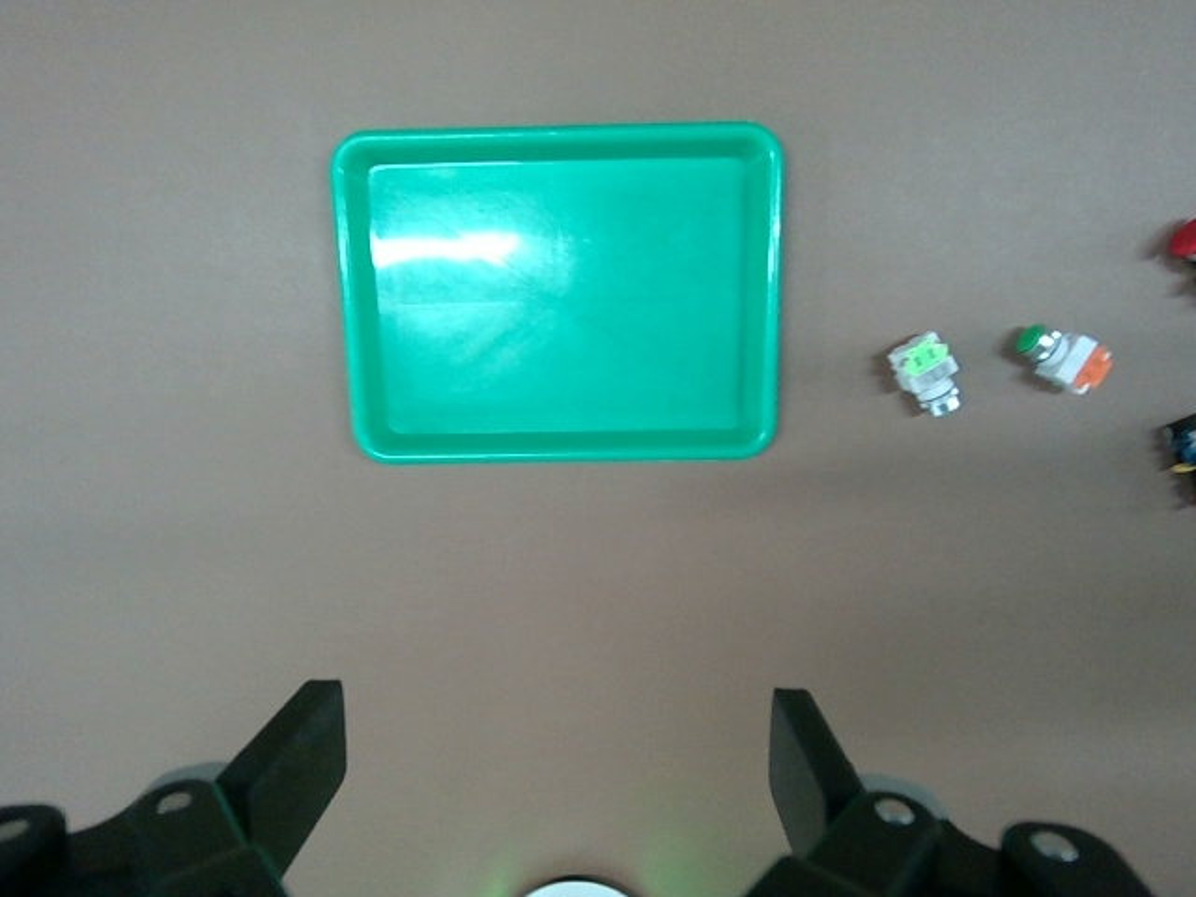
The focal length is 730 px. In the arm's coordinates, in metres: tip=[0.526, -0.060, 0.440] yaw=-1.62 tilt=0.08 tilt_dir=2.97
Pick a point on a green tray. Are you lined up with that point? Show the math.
Green tray: pixel (561, 445)
Where the gripper would land: (596, 446)
Error right in the image ≈ -0.028 m
Error up in the image ≈ 0.001 m
Image right, in the arm's axes = (cos(yaw), sin(yaw)) = (cos(-1.62), sin(-1.62)) = (-0.049, -0.999)
Image up, in the arm's axes = (-sin(yaw), cos(yaw)) = (0.999, -0.049)
Move = error right × image right + error up × image up = -0.028 × (-0.049, -0.999) + 0.001 × (0.999, -0.049) = (0.002, 0.028) m
Target = tip + move = (0.526, -0.060) + (0.002, 0.028) = (0.528, -0.032) m
Length of the move = √(0.002² + 0.028²) = 0.028 m
Lined up (within 0.02 m)? 0.028 ≥ 0.02, so no
